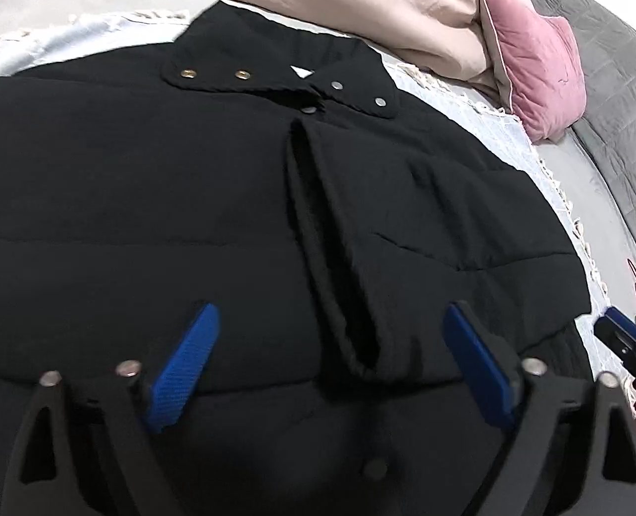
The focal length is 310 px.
Input: distance the black jacket at (142, 208) and the pink cushion at (535, 69)
[A] 220.5 cm
[B] 40.9 cm
[C] 125.7 cm
[D] 71.7 cm
Output: D
Input: How far back from the lens is the point at (409, 296)?
[A] 3.3 cm
[B] 7.0 cm
[C] 14.9 cm
Output: C
Input: Work out how far the pink cushion at (535, 69) is from the camera's viewpoint.
[A] 78.1 cm
[B] 42.6 cm
[C] 12.7 cm
[D] 23.2 cm
Output: B
